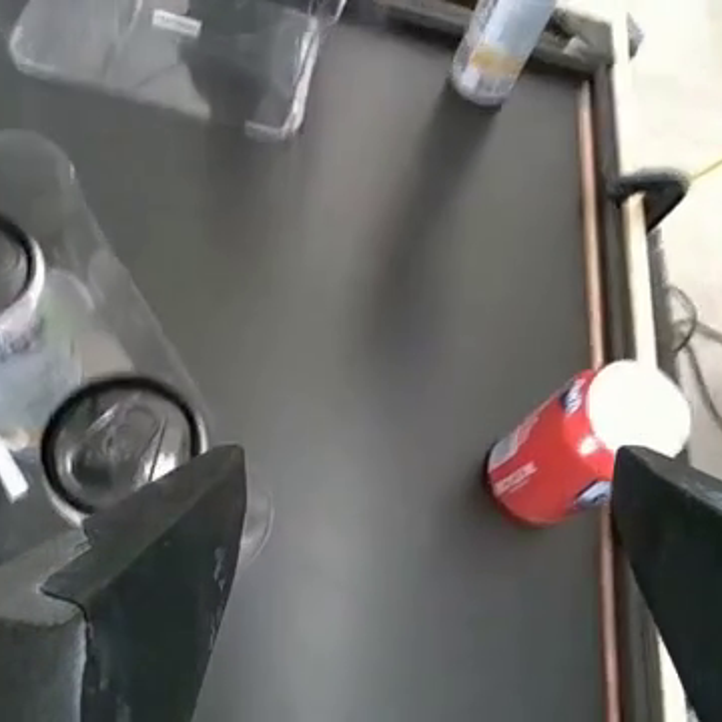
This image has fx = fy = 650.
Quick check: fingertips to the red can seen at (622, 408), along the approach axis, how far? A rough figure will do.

Approx. 8 in.

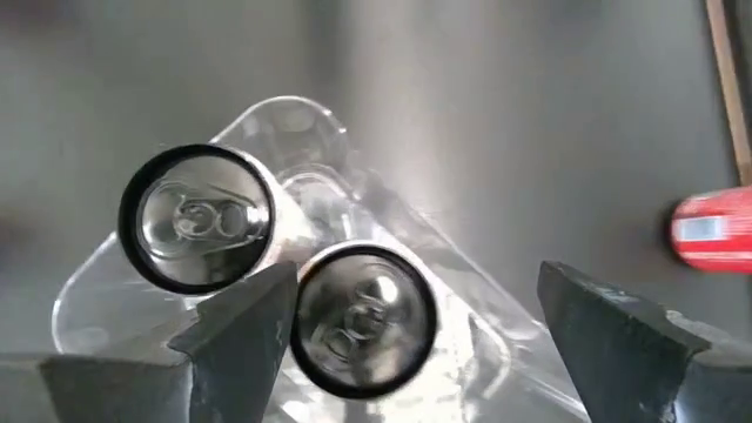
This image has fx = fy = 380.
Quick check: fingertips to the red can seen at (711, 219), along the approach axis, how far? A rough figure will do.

Approx. 7 in.

